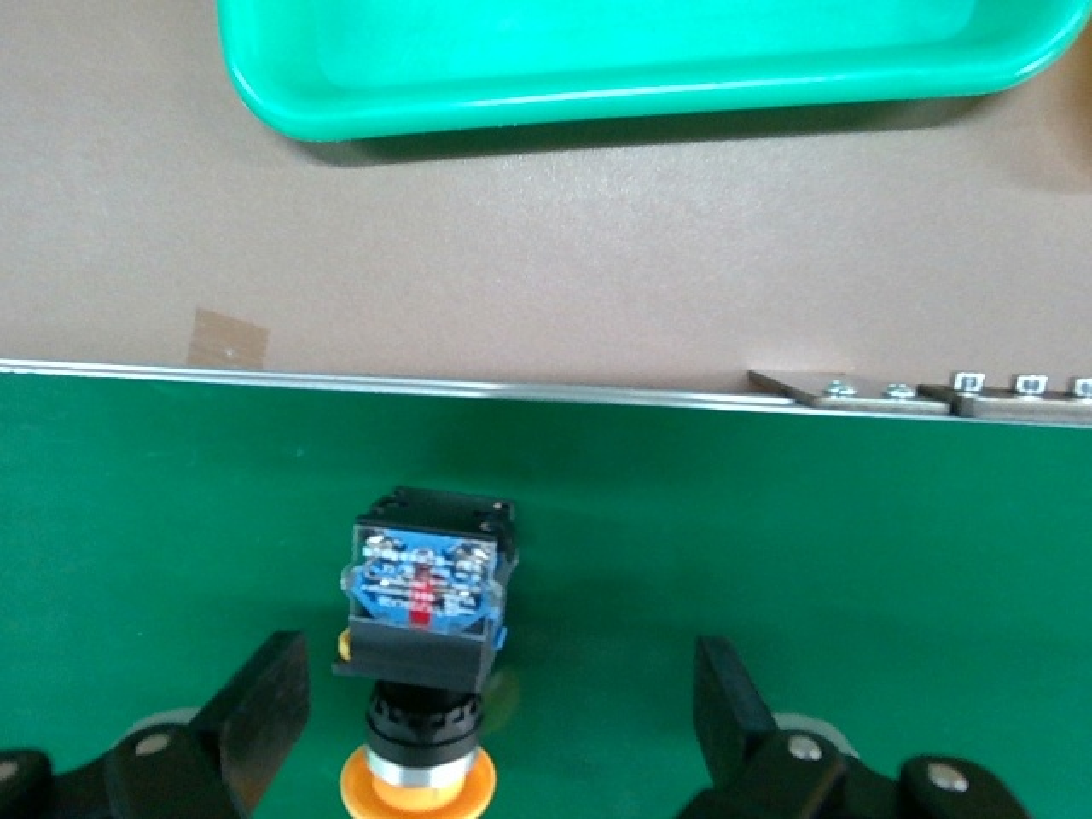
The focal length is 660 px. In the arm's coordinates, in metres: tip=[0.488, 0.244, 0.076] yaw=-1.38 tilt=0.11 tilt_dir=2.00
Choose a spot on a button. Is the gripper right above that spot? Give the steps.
Button: pixel (424, 623)
Where the gripper would land: (507, 649)
Gap right in the picture ≈ -0.015 m
Gap up in the picture ≈ 0.016 m
Picture right, in the arm's axes = (cos(yaw), sin(yaw)) = (cos(-1.38), sin(-1.38)) = (0.190, -0.982)
Picture up, in the arm's axes = (-sin(yaw), cos(yaw)) = (0.982, 0.190)
Move = gap right * picture right + gap up * picture up = -0.015 * (0.190, -0.982) + 0.016 * (0.982, 0.190) = (0.013, 0.018) m
New position = tip + move = (0.488, 0.244) + (0.013, 0.018) = (0.501, 0.262) m
Distance to move = sqrt(0.013^2 + 0.018^2) = 0.022 m
Lined up (within 0.02 m)? 0.022 >= 0.02, so no
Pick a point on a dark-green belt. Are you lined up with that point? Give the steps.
Dark-green belt: pixel (819, 546)
Where the gripper would land: (507, 649)
Gap right in the picture ≈ 0.078 m
Gap up in the picture ≈ 0.025 m
Picture right, in the arm's axes = (cos(yaw), sin(yaw)) = (cos(-1.38), sin(-1.38)) = (0.190, -0.982)
Picture up, in the arm's axes = (-sin(yaw), cos(yaw)) = (0.982, 0.190)
Move = gap right * picture right + gap up * picture up = 0.078 * (0.190, -0.982) + 0.025 * (0.982, 0.190) = (0.039, -0.072) m
New position = tip + move = (0.488, 0.244) + (0.039, -0.072) = (0.527, 0.172) m
Distance to move = sqrt(0.039^2 + (-0.072)^2) = 0.082 m
Lined up (within 0.02 m)? 0.082 >= 0.02, so no
